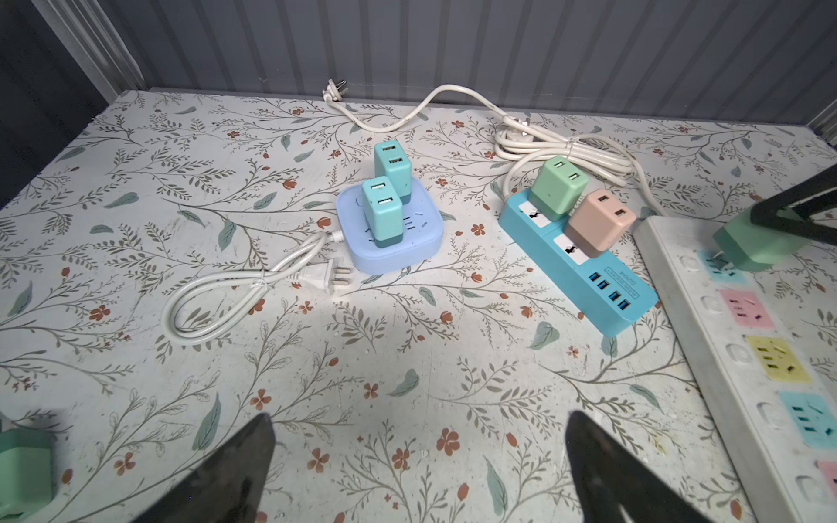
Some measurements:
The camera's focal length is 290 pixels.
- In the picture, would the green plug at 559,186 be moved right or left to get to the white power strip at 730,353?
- Right
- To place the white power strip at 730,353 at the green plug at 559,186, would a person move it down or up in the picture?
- Up
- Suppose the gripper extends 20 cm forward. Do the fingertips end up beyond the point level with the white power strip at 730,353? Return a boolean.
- True
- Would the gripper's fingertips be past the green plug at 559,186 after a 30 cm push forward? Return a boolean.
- True
